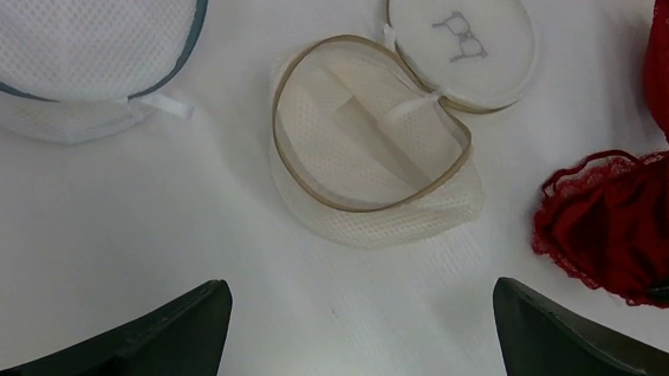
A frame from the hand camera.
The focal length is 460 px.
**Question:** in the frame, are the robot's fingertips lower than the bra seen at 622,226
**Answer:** yes

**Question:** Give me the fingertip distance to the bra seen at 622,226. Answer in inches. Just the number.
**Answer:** 13.8

